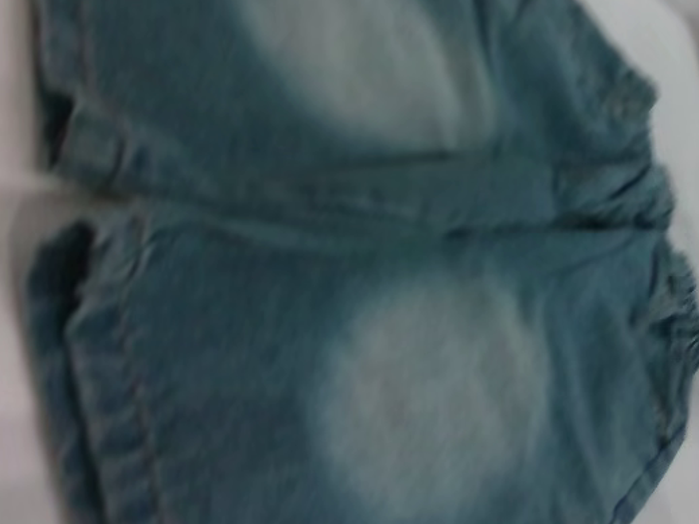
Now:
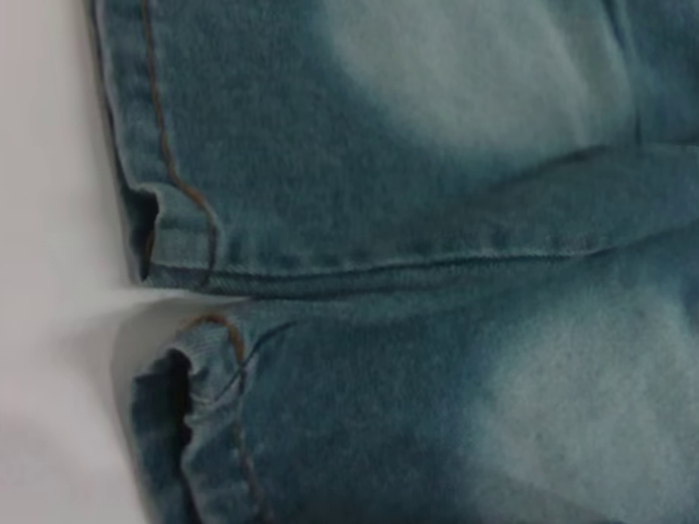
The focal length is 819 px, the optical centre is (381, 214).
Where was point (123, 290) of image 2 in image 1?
[27, 173]
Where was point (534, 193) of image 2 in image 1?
[405, 167]
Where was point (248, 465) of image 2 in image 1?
[126, 344]
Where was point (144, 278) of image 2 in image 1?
[53, 164]
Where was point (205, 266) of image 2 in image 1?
[111, 166]
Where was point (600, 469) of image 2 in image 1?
[434, 422]
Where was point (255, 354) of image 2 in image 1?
[151, 244]
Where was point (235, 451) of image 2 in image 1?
[115, 330]
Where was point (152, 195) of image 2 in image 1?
[68, 96]
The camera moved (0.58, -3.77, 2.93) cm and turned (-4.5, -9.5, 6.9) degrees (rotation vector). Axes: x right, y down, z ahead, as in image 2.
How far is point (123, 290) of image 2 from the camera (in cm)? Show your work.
Same point in image 1: (27, 173)
Lens distortion: small
With the camera's turn undone = (27, 173) rotated by (4.5, 9.5, -6.9) degrees = (171, 145)
Disparity in y = 145 - 290 = -145 px
Pixels from centre = 145 - 214 = -69 px
Depth = (focal length * move down - pixels from centre * move ahead) / disparity = (819 * (-3.77) - (-69) * 2.93) / (-145) = (-3087.63 - (-202.17)) / (-145) = -2885.46 / (-145) = 19.9 cm
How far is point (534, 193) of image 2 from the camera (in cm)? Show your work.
Same point in image 1: (405, 167)
Lens distortion: small
With the camera's turn undone = (405, 167) rotated by (4.5, 9.5, -6.9) degrees = (533, 90)
Disparity in y = 90 - 193 = -103 px
Pixels from centre = 90 - 214 = -124 px
Depth = (focal length * move down - pixels from centre * move ahead) / disparity = (819 * (-3.77) - (-124) * 2.93) / (-103) = (-3087.63 - (-363.32)) / (-103) = -2724.31 / (-103) = 26.4 cm
